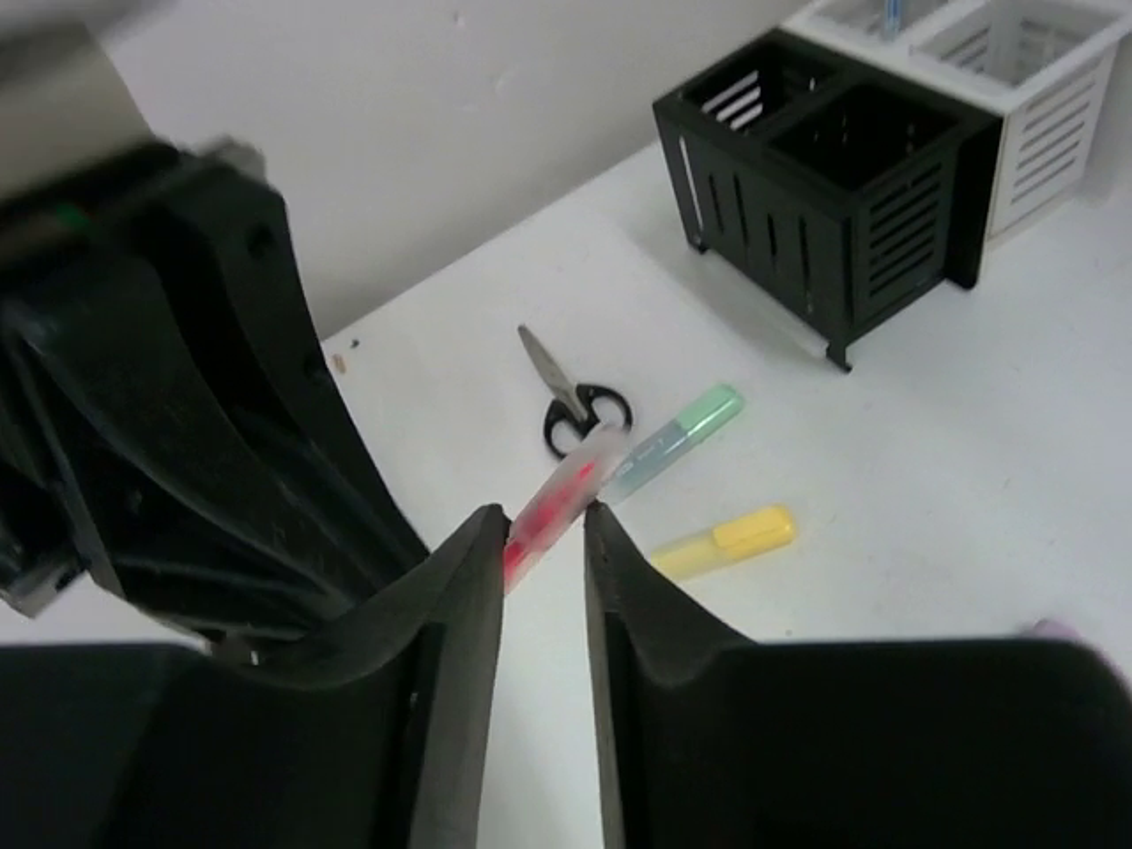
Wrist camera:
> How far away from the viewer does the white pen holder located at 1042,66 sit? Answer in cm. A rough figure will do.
43 centimetres
